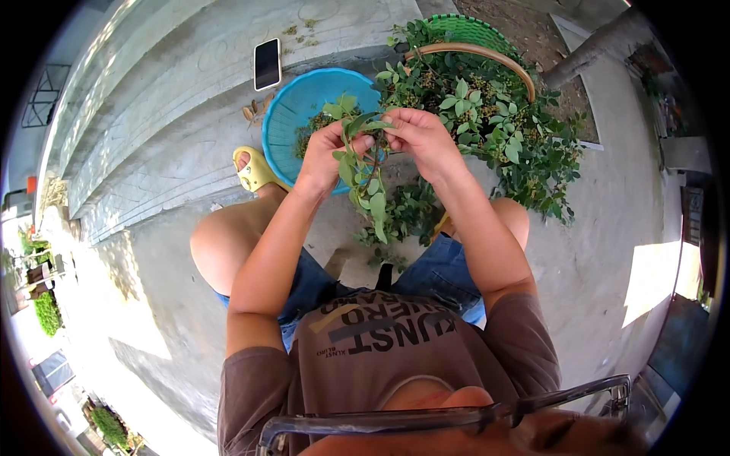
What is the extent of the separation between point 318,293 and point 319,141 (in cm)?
30.9

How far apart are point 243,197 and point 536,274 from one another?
1341 millimetres

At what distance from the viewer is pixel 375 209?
274 millimetres

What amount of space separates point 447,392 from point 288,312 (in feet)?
1.04

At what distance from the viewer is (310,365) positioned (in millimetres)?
230

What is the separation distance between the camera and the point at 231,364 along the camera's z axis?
0.22 metres

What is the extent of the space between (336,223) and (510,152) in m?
0.61

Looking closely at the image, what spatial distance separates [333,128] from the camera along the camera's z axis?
281 mm

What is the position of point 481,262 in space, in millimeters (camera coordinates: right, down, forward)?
(178, 37, 311)

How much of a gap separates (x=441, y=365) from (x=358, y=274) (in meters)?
0.69

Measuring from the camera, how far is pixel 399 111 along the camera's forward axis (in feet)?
0.89

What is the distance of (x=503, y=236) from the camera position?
0.954 feet

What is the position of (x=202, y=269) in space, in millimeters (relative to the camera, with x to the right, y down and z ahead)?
(-259, 52, 319)

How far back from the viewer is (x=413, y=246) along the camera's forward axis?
0.86 meters

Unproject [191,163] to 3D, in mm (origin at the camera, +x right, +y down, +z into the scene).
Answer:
(-668, -293, 718)

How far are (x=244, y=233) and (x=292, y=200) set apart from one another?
132 mm

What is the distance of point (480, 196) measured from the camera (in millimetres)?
273

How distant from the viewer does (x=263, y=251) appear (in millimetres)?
297
